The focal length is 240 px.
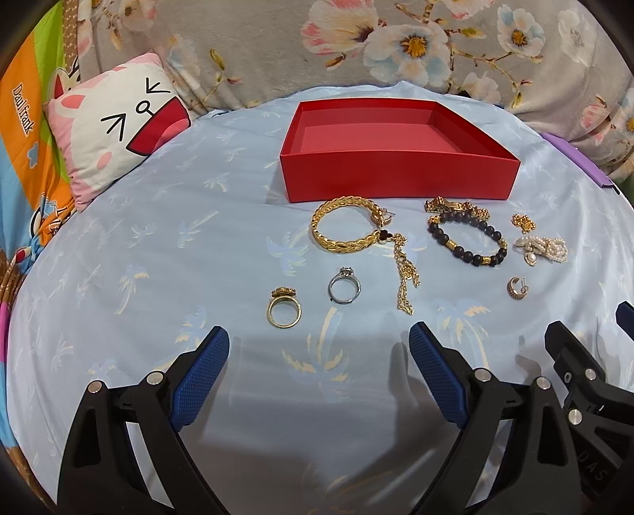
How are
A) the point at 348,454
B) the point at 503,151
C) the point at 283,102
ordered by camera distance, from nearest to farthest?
the point at 348,454 < the point at 503,151 < the point at 283,102

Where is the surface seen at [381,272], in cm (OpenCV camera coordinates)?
(4.3, 1.0, 15.9)

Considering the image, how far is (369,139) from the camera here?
0.318m

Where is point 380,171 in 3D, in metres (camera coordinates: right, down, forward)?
(0.054, -0.073, 0.195)

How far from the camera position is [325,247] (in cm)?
17.8

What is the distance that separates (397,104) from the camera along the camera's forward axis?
0.340 meters

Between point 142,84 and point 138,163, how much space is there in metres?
0.205

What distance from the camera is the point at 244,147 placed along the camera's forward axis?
0.348 metres

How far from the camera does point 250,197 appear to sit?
24.0cm

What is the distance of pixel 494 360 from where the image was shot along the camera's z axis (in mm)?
105

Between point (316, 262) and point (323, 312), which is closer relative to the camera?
point (323, 312)

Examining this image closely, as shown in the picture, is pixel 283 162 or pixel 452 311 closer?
pixel 452 311

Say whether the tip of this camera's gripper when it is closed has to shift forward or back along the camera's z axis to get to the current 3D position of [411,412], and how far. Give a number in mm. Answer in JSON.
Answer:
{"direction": "back", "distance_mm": 33}

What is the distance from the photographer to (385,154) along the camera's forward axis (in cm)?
18.3

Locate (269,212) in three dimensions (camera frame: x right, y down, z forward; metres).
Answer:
(-0.043, -0.040, 0.216)

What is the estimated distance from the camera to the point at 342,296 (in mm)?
150

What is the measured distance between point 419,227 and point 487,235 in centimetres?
6.5

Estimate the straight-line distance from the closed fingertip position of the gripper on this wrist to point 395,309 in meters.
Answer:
0.048

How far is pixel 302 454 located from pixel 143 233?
26.2 centimetres

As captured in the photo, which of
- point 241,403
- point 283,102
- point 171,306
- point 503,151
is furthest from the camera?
point 283,102

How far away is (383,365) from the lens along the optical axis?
117mm

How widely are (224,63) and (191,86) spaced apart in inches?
4.84

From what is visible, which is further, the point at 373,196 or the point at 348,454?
the point at 373,196

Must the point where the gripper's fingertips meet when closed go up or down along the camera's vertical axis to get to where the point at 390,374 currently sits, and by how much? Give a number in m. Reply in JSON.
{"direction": "down", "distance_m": 0.027}

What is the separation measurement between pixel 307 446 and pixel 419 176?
0.708 ft

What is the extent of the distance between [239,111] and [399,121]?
0.355m

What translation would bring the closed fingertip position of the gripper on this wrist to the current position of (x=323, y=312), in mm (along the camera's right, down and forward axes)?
(4, -2, 13)
